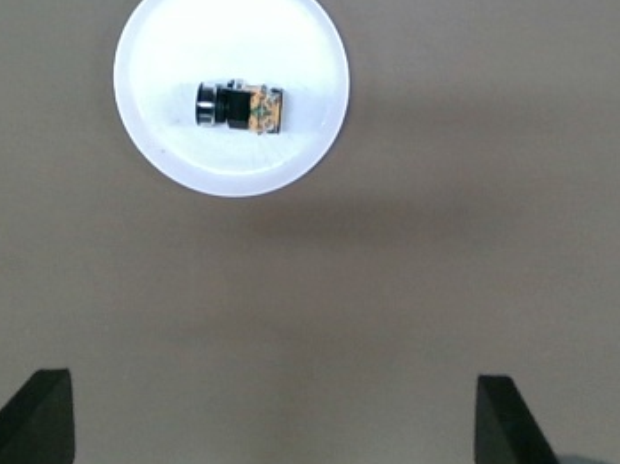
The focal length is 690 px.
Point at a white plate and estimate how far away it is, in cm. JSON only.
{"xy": [230, 15], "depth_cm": 54.5}
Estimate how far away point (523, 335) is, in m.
0.61
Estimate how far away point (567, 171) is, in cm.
57.6
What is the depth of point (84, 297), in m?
0.60
